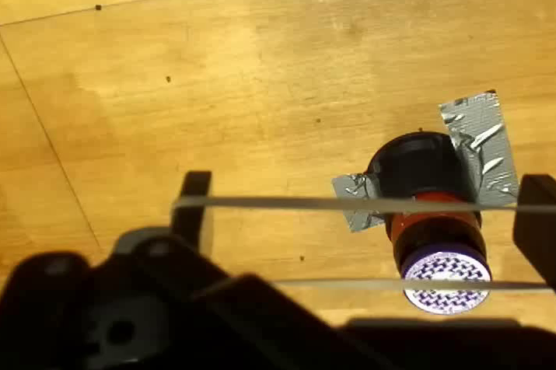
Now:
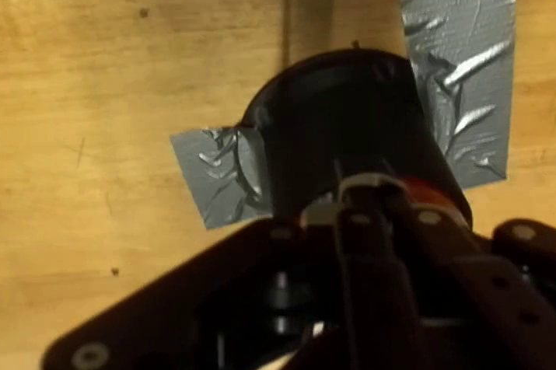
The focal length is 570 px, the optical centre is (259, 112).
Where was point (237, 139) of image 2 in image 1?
[365, 179]
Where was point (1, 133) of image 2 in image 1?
[250, 179]
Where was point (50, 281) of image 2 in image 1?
[266, 264]
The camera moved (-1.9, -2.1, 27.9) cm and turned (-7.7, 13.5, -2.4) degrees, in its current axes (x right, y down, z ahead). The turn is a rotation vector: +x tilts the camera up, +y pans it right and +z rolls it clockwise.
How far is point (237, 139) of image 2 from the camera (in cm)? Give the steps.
In image 1: (365, 179)
Lens distortion: small
Corrected for the turn = (365, 179) rotated by (7.7, -13.5, 2.4) degrees = (228, 103)
Shift in y = 103 - 139 = -36 px
Pixels from centre = 103 - 112 = -9 px
Depth = (focal length * move down - pixels from centre * move ahead) / shift = (570 * (-2.1) - (-9) * 27.9) / (-36) = (-1197 - (-251.1)) / (-36) = -945.9 / (-36) = 26.3 cm
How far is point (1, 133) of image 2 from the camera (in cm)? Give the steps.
In image 1: (250, 179)
Lens distortion: small
Corrected for the turn = (250, 179) rotated by (7.7, -13.5, 2.4) degrees = (112, 99)
Shift in x = 112 - 1 = 111 px
Pixels from centre = 112 - 259 = -147 px
Depth = (focal length * move right - pixels from centre * move ahead) / shift = (570 * (-1.9) - (-147) * 27.9) / 111 = (-1083 - (-4101.3)) / 111 = 3018.3 / 111 = 27.2 cm
